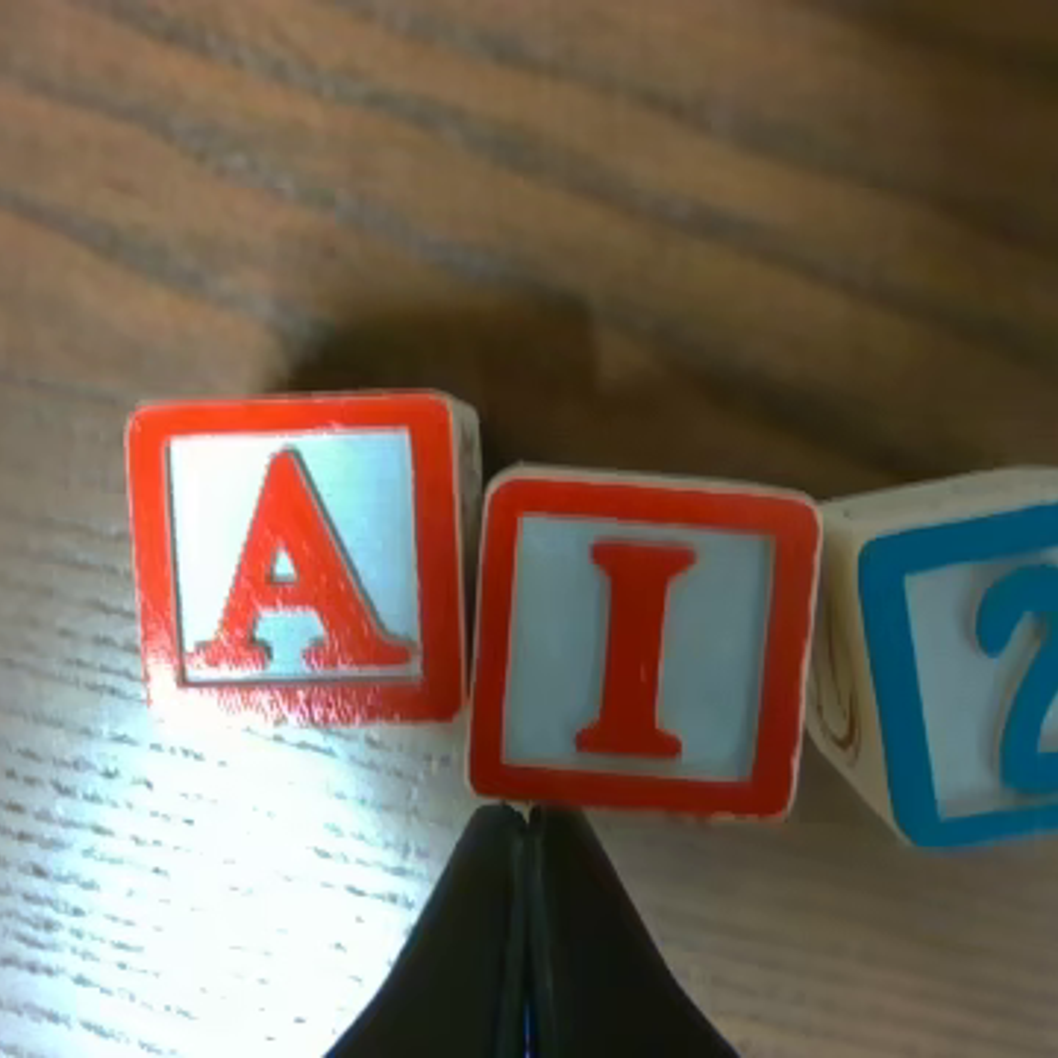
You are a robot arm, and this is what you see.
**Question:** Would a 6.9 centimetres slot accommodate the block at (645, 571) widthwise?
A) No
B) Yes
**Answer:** B

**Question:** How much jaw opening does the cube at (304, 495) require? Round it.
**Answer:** 3 centimetres

